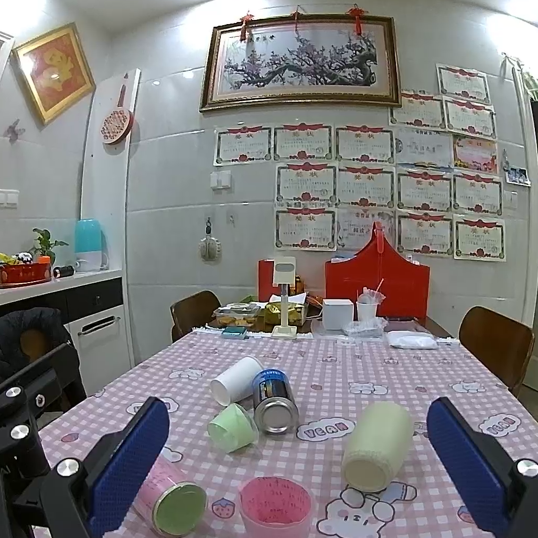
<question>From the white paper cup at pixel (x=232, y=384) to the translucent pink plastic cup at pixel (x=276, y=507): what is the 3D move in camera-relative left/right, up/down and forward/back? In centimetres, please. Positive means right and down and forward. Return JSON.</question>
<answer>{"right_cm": 8.7, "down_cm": 7.0, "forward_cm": -25.0}</answer>
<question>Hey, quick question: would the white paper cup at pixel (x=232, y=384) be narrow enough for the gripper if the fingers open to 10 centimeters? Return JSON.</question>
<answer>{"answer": true}</answer>
